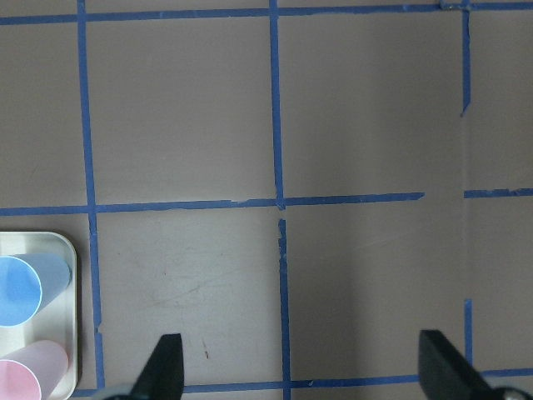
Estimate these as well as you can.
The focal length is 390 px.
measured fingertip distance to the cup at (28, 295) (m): 0.446
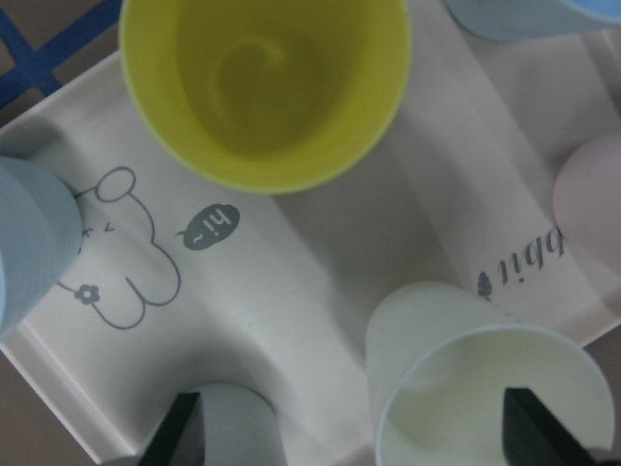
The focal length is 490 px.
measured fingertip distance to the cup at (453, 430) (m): 0.075
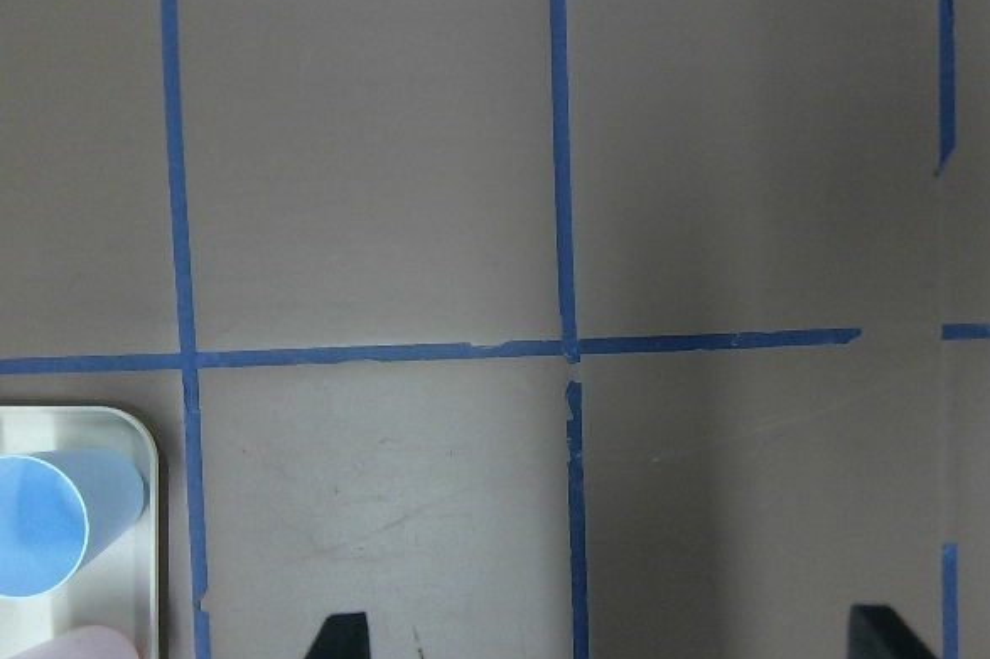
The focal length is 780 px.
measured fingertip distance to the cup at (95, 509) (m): 0.383
